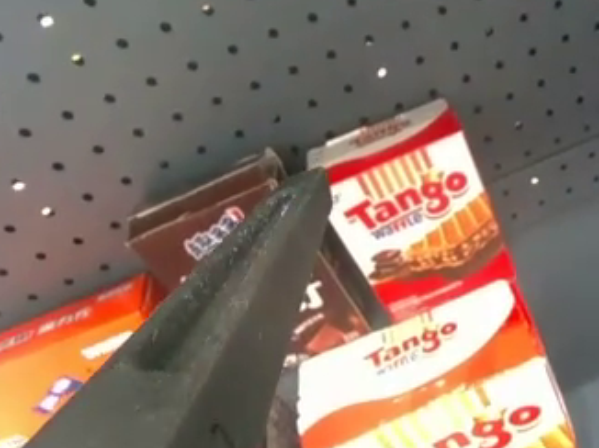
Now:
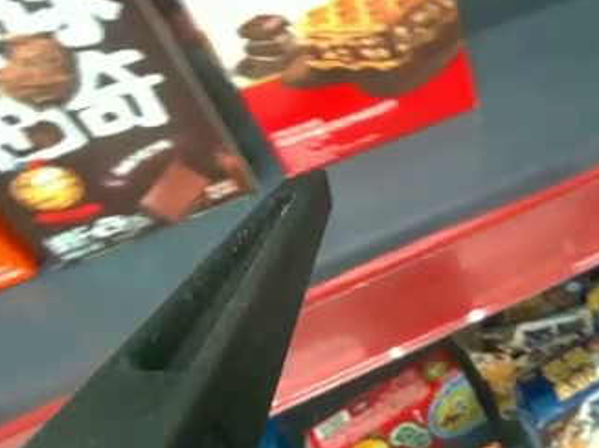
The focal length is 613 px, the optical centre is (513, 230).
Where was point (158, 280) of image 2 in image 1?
out of view
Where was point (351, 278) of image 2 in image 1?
out of view
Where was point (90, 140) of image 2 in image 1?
out of view
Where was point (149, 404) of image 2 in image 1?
on the gripper
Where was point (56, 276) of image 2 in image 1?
out of view
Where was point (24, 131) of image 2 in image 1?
out of view
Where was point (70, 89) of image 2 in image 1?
out of view
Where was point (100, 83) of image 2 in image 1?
out of view
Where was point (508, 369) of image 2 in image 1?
out of view
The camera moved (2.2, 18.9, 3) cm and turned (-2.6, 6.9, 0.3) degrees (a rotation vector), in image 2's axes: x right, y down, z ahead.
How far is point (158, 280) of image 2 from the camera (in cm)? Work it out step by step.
Same point in image 1: out of view, so can't triangulate
Depth by eye ≈ 24.7 cm
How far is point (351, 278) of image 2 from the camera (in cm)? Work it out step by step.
Same point in image 1: out of view, so can't triangulate
Depth by eye ≈ 23.4 cm
